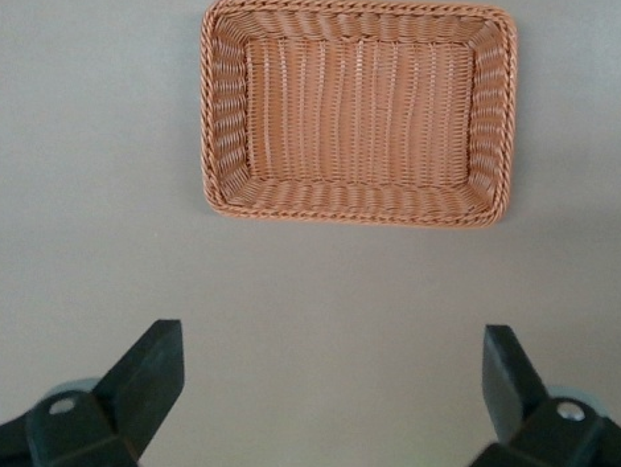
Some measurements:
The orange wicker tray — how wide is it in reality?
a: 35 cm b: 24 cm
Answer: b
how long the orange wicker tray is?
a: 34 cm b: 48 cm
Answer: a
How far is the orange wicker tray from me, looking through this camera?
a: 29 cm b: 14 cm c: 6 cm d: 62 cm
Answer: d
